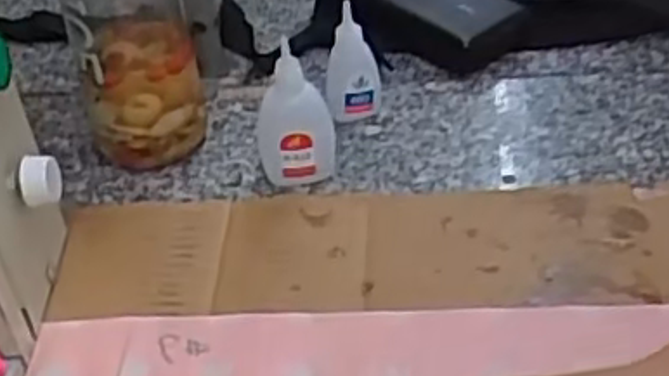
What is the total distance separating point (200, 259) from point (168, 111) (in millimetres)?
107

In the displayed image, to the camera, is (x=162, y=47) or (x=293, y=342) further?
(x=162, y=47)

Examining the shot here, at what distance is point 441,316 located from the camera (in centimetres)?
52.0

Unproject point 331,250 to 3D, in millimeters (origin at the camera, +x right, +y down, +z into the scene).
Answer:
(-2, 34, 567)

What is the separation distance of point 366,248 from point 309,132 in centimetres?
8.5

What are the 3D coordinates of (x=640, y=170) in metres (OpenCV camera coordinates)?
(0.172, -0.010, 0.597)

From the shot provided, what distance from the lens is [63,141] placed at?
0.692 meters

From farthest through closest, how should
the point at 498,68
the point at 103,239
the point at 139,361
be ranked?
the point at 498,68, the point at 103,239, the point at 139,361

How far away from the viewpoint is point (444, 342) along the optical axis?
51.1 centimetres

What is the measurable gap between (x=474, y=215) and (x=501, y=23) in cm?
18.3

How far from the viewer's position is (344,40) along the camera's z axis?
25.39 inches

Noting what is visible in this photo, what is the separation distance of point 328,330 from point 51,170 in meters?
0.160

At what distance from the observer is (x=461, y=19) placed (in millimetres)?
703

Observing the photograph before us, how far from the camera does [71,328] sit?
541 mm

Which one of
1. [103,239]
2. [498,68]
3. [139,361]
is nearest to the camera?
[139,361]

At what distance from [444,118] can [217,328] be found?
0.217 meters

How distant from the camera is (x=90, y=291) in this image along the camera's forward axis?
55.7cm

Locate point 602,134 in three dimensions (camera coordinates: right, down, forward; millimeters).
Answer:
(159, -32, 628)

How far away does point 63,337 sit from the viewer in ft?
1.761

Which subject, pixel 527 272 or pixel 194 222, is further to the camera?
pixel 194 222

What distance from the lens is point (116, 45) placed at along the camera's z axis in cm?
64.0

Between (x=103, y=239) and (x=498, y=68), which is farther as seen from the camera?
(x=498, y=68)

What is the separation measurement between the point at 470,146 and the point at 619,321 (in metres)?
0.165
